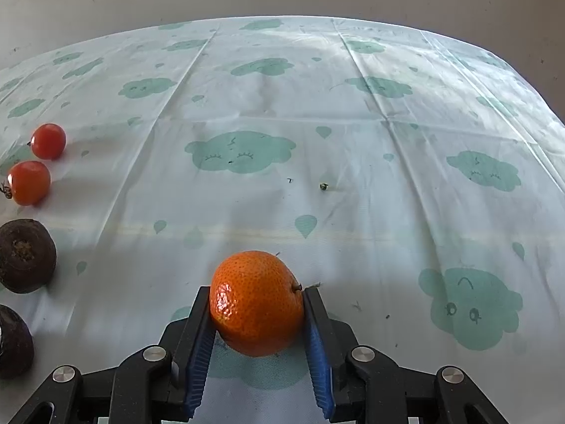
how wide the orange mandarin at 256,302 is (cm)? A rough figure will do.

Approximately 3 cm.

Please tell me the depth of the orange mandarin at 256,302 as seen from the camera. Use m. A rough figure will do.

0.10 m, roughly.

